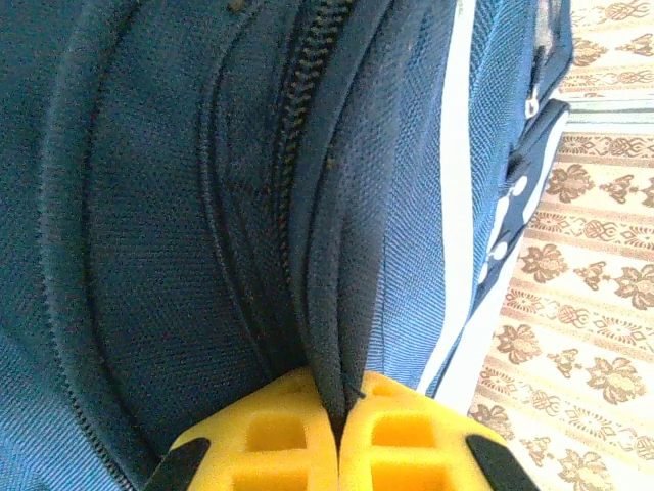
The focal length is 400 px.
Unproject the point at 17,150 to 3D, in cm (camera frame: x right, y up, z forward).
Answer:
(-5.2, 1.6, 6.5)

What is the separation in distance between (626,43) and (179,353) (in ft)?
2.14

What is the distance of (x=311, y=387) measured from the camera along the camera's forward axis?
0.08m

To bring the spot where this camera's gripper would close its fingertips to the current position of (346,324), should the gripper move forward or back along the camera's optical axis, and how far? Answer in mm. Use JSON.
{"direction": "back", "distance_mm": 23}

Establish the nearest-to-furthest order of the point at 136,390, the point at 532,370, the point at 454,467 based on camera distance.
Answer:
the point at 454,467 < the point at 136,390 < the point at 532,370

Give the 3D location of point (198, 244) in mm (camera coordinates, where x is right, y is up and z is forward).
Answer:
(-25, 0, 74)

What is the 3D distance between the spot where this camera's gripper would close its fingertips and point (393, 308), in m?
0.02

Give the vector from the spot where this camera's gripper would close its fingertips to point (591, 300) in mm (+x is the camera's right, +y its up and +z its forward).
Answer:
(401, -49, 515)

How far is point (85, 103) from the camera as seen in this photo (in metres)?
0.07

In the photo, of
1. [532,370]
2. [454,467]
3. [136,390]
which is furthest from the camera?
[532,370]

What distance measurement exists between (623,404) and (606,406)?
2.1cm

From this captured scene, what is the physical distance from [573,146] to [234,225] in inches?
30.08

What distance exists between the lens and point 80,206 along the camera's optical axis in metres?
0.07

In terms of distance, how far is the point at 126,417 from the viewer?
7.9 centimetres

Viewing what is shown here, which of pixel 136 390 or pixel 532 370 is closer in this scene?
pixel 136 390

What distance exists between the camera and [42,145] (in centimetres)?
6.5

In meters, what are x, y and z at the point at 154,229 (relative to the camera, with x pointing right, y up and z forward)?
(-0.032, 0.003, 0.072)

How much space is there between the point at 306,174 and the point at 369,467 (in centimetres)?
4.5

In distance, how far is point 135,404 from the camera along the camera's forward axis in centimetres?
8.0

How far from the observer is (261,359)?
84 mm

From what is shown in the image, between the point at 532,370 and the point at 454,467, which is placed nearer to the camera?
the point at 454,467

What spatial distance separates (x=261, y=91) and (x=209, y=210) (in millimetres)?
23

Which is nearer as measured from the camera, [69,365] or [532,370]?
[69,365]

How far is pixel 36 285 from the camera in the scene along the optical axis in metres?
0.07

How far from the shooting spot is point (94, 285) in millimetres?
72

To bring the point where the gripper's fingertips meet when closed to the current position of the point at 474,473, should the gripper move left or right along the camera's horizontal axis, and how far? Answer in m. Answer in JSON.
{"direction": "right", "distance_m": 0.018}
